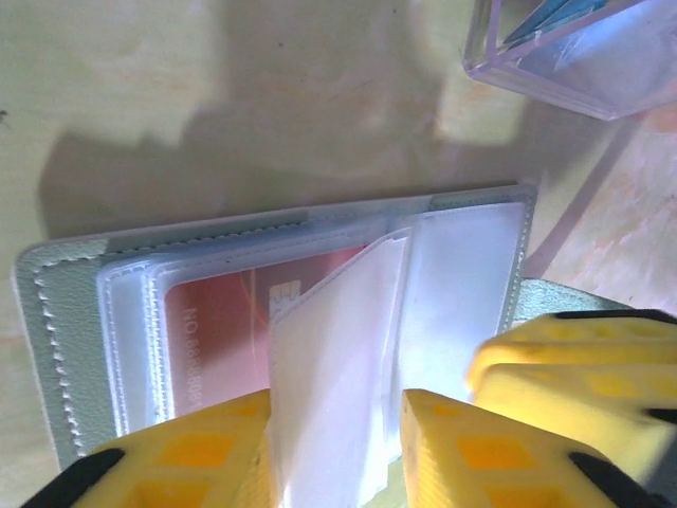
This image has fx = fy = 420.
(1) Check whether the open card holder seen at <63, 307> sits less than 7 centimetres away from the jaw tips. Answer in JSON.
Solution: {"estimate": true}
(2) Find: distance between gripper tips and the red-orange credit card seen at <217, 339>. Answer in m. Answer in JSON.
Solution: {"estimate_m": 0.030}
